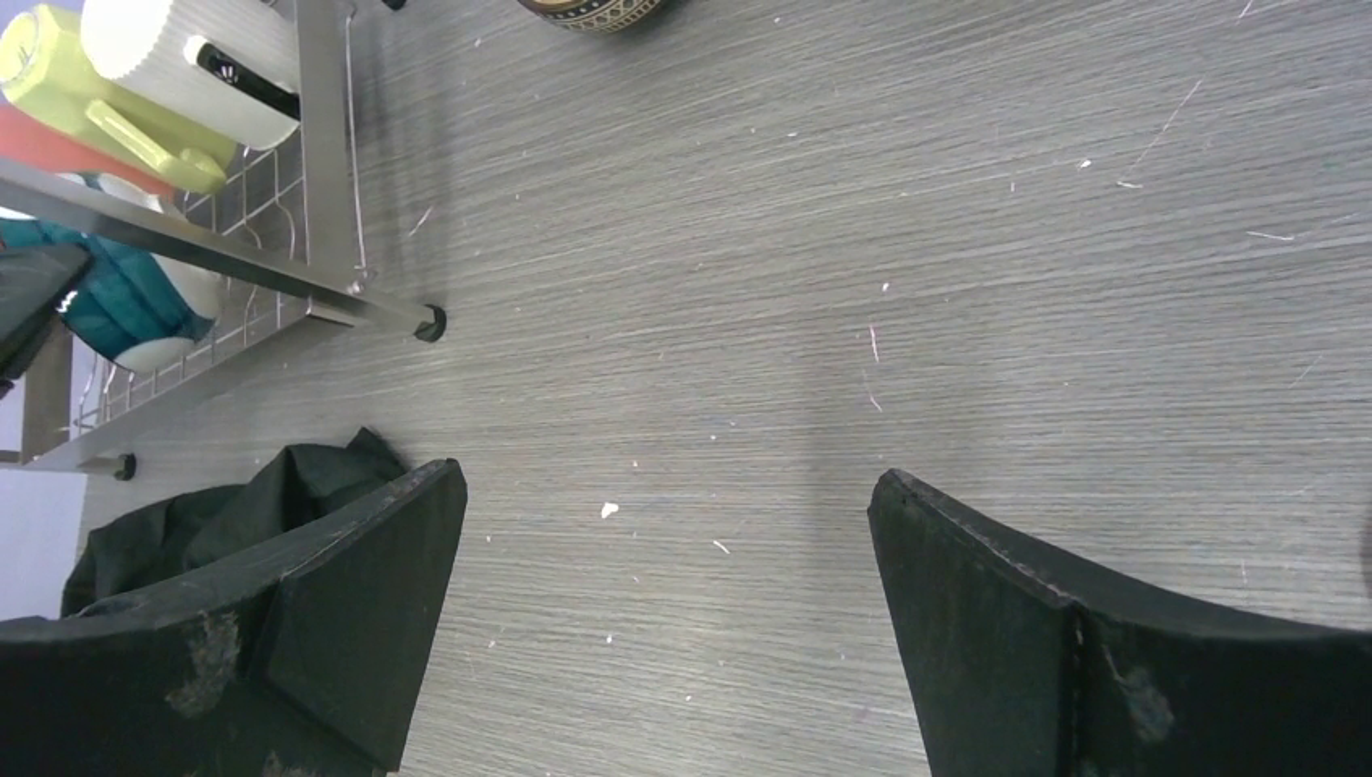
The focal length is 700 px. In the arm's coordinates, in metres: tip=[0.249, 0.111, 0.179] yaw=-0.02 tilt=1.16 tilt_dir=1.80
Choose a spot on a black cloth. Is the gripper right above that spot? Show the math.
Black cloth: at (203, 525)
Where the gripper would land: (868, 514)
Offset right in the picture ≈ -0.405 m
Offset up in the picture ≈ 0.002 m
Picture right, in the arm's axes = (cos(yaw), sin(yaw)) = (cos(-0.02), sin(-0.02)) = (1.000, -0.020)
Picture up, in the arm's axes = (-sin(yaw), cos(yaw)) = (0.020, 1.000)
Move = offset right × picture right + offset up × picture up = -0.405 × (1.000, -0.020) + 0.002 × (0.020, 1.000) = (-0.405, 0.010) m
Target = tip + move = (0.249, 0.111) + (-0.405, 0.010) = (-0.156, 0.121) m
Distance to move = √((-0.405)² + 0.010²) = 0.405 m
Lined up (within 0.02 m)? 0.405 ≥ 0.02, so no
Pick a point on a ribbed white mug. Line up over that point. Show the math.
Ribbed white mug: at (203, 55)
Where the gripper would land: (868, 514)
Offset right in the picture ≈ -0.324 m
Offset up in the picture ≈ 0.260 m
Picture right, in the arm's axes = (cos(yaw), sin(yaw)) = (cos(-0.02), sin(-0.02)) = (1.000, -0.020)
Picture up, in the arm's axes = (-sin(yaw), cos(yaw)) = (0.020, 1.000)
Move = offset right × picture right + offset up × picture up = -0.324 × (1.000, -0.020) + 0.260 × (0.020, 1.000) = (-0.319, 0.266) m
Target = tip + move = (0.249, 0.111) + (-0.319, 0.266) = (-0.070, 0.377) m
Distance to move = √((-0.319)² + 0.266²) = 0.415 m
Lined up to begin with (within 0.02 m)? 0.415 ≥ 0.02, so no
